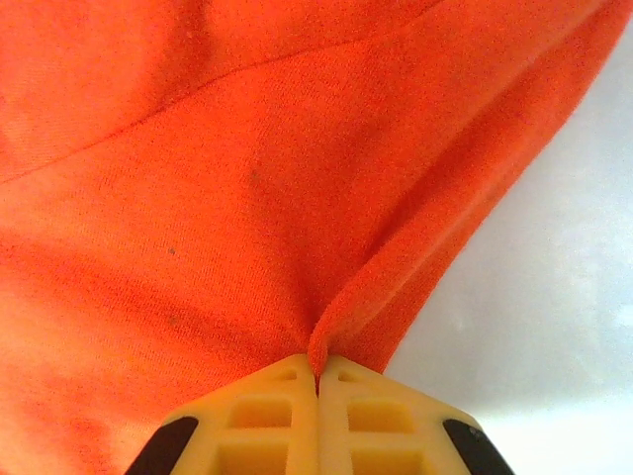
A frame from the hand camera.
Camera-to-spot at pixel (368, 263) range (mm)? 91
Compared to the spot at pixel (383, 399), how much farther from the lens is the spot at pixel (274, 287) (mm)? 22
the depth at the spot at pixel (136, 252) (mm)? 96
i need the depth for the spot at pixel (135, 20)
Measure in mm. 84
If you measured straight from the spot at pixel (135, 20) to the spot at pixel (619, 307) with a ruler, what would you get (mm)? 125
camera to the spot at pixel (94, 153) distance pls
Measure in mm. 94
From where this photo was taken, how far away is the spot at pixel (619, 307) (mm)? 86
